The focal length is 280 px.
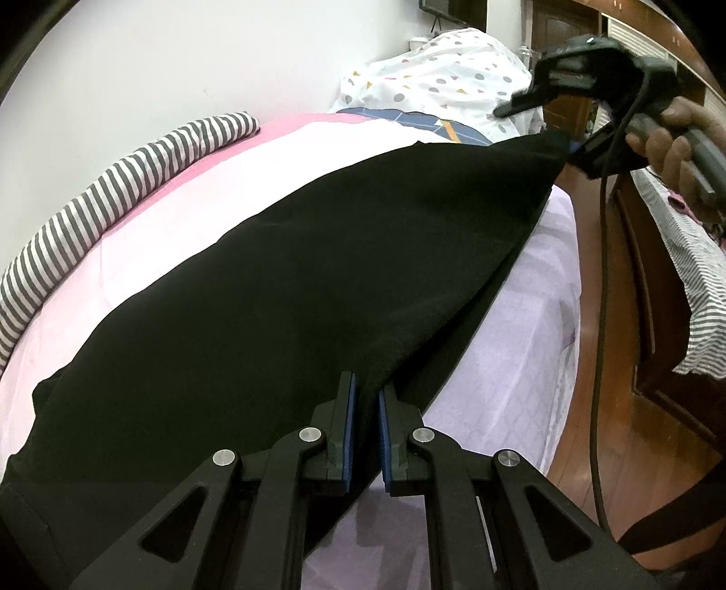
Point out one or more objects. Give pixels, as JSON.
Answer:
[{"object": "grey-and-white striped cloth", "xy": [90, 203]}, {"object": "wooden floor", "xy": [603, 409]}]

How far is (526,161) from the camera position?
194 millimetres

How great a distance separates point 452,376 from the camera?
14.0 cm

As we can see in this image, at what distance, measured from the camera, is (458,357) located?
0.444ft

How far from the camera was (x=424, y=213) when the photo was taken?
0.679ft

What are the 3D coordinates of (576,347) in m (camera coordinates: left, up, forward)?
(-0.177, -0.033, 0.185)

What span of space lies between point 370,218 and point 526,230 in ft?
0.436

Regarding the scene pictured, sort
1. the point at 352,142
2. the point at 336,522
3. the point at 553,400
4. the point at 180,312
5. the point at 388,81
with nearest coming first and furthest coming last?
the point at 336,522, the point at 553,400, the point at 180,312, the point at 352,142, the point at 388,81

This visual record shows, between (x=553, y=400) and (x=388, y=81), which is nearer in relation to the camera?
(x=553, y=400)

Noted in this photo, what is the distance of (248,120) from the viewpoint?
414 millimetres

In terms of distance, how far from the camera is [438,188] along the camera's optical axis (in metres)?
0.226

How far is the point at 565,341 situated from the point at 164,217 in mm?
431

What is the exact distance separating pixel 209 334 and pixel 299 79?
76.1 centimetres

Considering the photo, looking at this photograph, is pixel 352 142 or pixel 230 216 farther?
pixel 352 142

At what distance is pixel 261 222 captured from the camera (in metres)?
0.215

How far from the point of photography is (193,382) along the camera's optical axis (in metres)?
0.129

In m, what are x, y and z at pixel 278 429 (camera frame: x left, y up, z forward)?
(0.040, -0.056, 0.117)

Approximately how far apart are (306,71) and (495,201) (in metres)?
0.712
